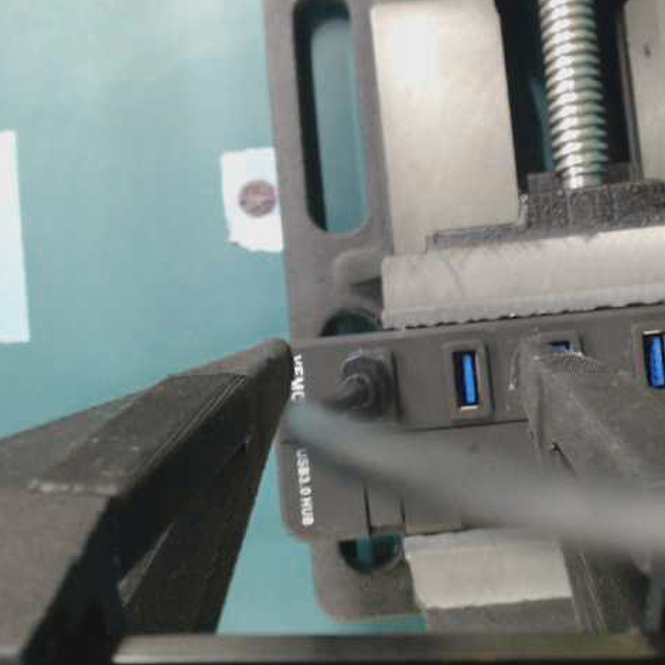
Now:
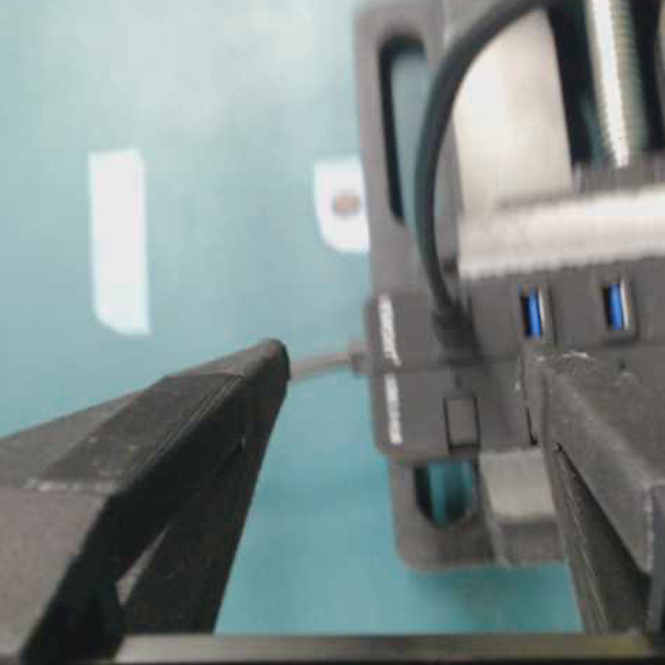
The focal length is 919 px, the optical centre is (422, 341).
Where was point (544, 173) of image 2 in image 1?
[485, 188]
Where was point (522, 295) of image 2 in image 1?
[456, 354]
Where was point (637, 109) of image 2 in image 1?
[595, 116]
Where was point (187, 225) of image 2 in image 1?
[72, 219]
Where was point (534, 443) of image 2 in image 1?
[466, 526]
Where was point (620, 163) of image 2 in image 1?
[574, 184]
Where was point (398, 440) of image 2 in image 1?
[309, 521]
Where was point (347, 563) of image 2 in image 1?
[262, 611]
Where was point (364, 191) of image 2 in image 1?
[278, 184]
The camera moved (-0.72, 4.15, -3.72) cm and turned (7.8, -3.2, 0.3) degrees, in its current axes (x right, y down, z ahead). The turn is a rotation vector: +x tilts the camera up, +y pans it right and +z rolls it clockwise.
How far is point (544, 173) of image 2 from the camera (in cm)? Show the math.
In image 1: (485, 188)
Lens distortion: small
Corrected for the turn = (485, 188) rotated by (-7.8, 3.2, -0.3) degrees = (535, 314)
Parallax in y = 314 − 173 = 141 px
Pixels from centre = 314 − 341 = -27 px
Depth = (focal length × move down − pixels from centre × move ahead) / parallax = (919 × 4.15 − (-27) × (-3.72)) / 141 = (3813.85 − 100.44) / 141 = 3713.41 / 141 = 26.3 cm
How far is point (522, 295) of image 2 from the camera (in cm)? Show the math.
In image 1: (456, 354)
Lens distortion: small
Corrected for the turn = (456, 354) rotated by (-7.8, 3.2, -0.3) degrees = (509, 480)
Parallax in y = 480 − 295 = 185 px
Pixels from centre = 480 − 341 = 139 px
Depth = (focal length × move down − pixels from centre × move ahead) / parallax = (919 × 4.15 − 139 × (-3.72)) / 185 = (3813.85 − (-517.08)) / 185 = 4330.93 / 185 = 23.4 cm
